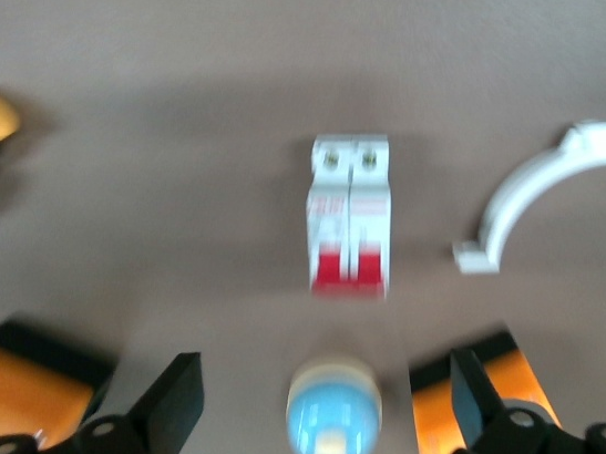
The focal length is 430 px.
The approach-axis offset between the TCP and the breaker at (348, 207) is 26mm.
